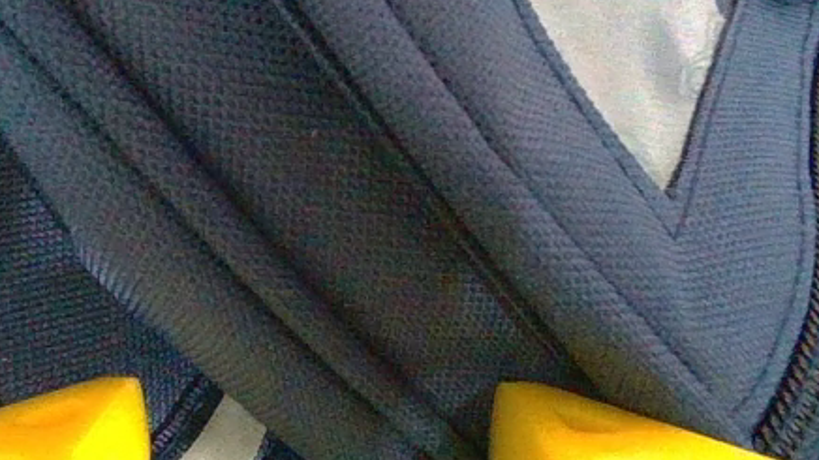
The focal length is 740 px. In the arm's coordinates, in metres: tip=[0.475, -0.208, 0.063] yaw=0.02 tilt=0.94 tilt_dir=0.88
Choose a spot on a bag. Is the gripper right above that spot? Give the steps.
Bag: at (139, 61)
Where the gripper would land: (318, 419)
Gap right in the picture ≈ -0.031 m
Gap up in the picture ≈ 0.040 m
Picture right, in the arm's axes = (cos(yaw), sin(yaw)) = (cos(0.02), sin(0.02)) = (1.000, 0.020)
Picture up, in the arm's axes = (-sin(yaw), cos(yaw)) = (-0.020, 1.000)
Move = gap right * picture right + gap up * picture up = -0.031 * (1.000, 0.020) + 0.040 * (-0.020, 1.000) = (-0.032, 0.039) m
New position = tip + move = (0.475, -0.208) + (-0.032, 0.039) = (0.443, -0.169) m
Distance to move = sqrt((-0.032)^2 + 0.039^2) = 0.050 m
Lined up (within 0.02 m)? 0.050 >= 0.02, so no
